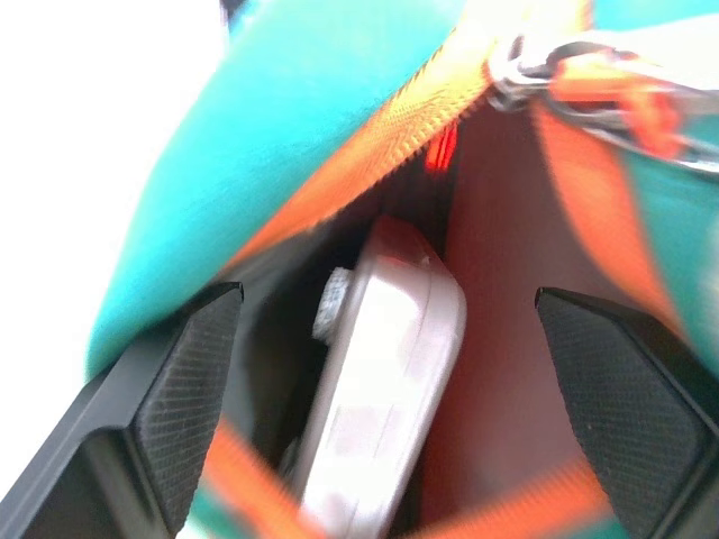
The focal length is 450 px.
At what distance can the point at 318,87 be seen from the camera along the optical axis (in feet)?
0.211

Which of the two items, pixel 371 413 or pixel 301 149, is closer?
pixel 301 149

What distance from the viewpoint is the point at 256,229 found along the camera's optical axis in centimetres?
7.5

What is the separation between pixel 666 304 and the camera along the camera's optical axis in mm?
71

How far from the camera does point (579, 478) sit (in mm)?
94

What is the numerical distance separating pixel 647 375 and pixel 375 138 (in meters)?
0.057

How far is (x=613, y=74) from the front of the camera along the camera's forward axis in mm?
61

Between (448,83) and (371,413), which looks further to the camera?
(371,413)

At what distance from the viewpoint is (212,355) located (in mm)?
81

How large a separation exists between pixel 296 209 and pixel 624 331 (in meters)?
0.058

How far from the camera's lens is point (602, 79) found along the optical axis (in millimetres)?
62

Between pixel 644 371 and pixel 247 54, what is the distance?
0.076m

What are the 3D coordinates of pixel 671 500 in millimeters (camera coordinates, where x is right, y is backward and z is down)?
(44, -62, 32)

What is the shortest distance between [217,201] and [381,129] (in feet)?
0.098

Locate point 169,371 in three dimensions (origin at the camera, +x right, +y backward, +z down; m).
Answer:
(-0.028, -0.065, 0.015)

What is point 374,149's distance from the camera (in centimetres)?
7.8

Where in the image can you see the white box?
(387, 389)
